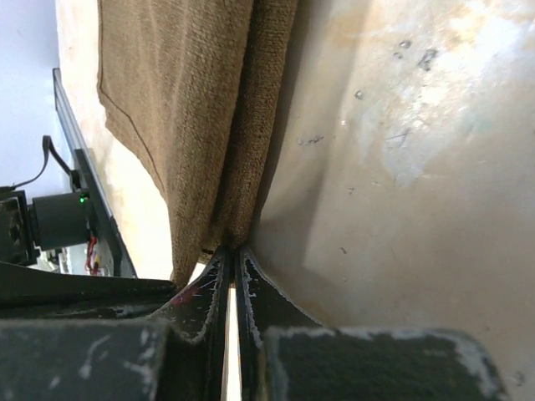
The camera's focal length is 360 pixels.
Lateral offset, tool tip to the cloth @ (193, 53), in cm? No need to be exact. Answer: Left: 1 cm
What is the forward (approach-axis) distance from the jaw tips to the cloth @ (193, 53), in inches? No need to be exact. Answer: ~1 in
